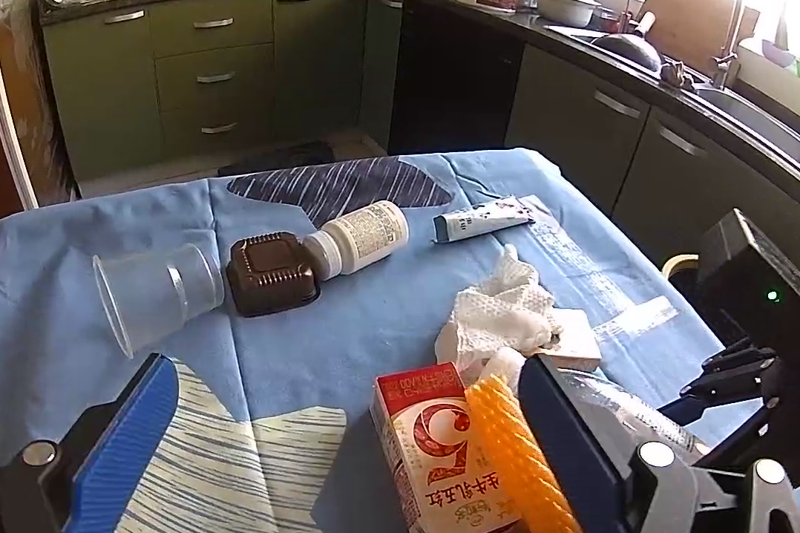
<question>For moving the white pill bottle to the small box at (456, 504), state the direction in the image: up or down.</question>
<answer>Down.</answer>
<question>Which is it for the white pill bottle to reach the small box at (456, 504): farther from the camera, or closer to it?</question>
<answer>Closer.</answer>
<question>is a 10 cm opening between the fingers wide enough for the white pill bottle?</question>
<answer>Yes.</answer>
